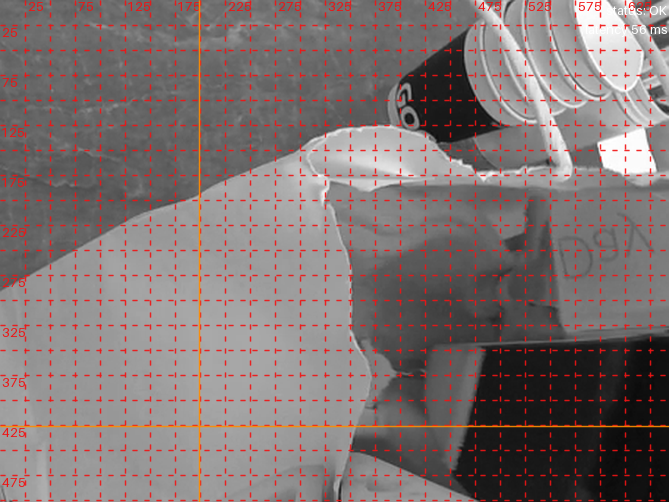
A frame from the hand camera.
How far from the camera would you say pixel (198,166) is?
Close to 0.371 m.

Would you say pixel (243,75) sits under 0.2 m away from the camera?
no

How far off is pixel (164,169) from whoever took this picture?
Estimated at 0.357 m.

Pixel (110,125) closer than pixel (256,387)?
no

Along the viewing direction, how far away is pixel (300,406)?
About 0.094 m from the camera.

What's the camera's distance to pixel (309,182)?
About 0.096 m.

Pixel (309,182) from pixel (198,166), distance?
Roughly 0.291 m in a straight line.

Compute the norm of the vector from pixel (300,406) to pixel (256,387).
Best guess: 0.011 m.

